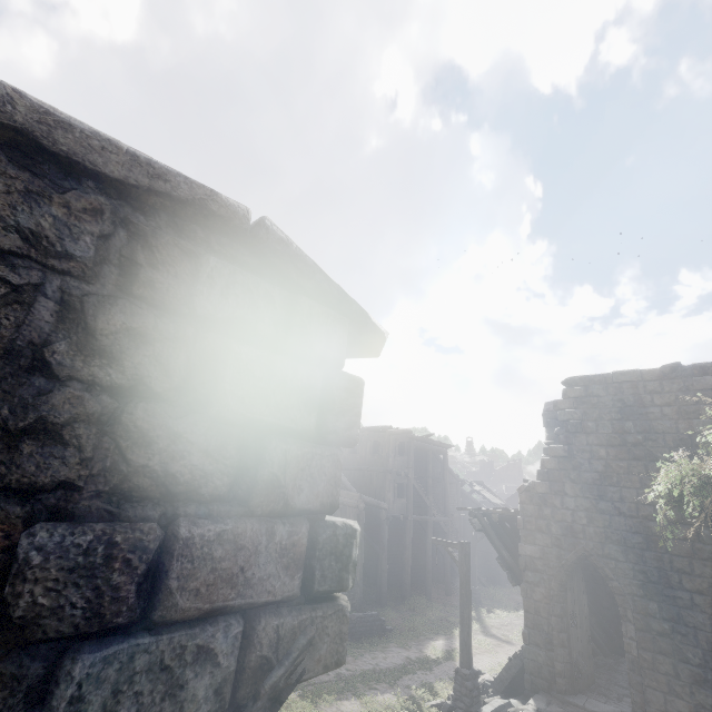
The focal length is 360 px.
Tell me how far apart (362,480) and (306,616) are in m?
24.9

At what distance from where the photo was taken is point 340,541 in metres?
2.07

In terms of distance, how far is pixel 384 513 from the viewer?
22.6 meters

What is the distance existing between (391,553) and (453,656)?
1091 cm

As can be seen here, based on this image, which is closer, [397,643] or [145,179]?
[145,179]

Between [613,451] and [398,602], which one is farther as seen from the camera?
[398,602]

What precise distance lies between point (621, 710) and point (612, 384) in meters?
9.32

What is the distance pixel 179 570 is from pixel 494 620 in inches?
1043

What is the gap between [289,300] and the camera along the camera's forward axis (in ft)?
7.16

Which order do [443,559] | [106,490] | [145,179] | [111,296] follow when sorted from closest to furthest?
[106,490] < [111,296] < [145,179] < [443,559]

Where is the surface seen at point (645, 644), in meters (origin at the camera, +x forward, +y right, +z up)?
(9.71, 7.91, -7.87)

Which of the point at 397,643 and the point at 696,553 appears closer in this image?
the point at 696,553

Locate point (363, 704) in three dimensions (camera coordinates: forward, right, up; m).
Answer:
(10.27, 0.21, -10.06)

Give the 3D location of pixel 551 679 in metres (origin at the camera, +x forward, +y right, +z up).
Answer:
(10.80, 5.92, -9.80)

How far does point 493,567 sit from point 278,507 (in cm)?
3654

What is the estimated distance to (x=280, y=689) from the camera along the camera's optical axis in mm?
1701

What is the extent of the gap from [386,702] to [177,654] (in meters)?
12.7

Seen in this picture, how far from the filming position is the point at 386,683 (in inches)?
462

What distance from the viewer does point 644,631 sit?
9805 mm

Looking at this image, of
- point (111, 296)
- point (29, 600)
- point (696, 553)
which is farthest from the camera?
point (696, 553)

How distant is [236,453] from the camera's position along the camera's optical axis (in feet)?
5.90

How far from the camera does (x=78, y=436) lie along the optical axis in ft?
4.55

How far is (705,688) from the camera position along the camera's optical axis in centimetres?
882
